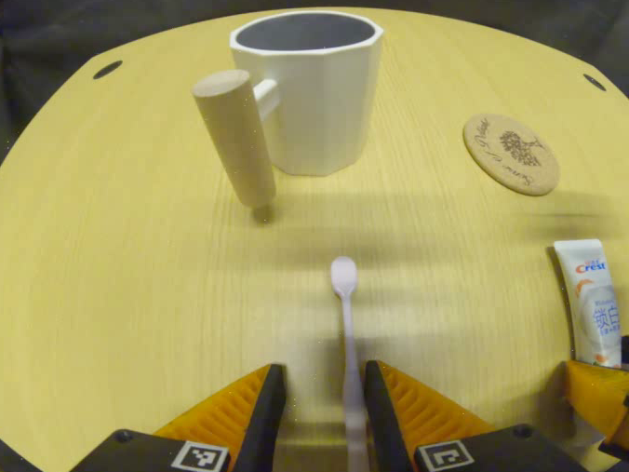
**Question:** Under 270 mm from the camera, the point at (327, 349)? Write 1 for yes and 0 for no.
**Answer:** 1

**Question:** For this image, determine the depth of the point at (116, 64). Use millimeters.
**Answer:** 364

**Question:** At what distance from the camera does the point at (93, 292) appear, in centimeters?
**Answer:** 18

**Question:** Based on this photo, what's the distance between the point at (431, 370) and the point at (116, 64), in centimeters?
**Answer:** 66

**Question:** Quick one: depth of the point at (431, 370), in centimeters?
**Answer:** 15

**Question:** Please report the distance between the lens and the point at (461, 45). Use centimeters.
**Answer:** 33

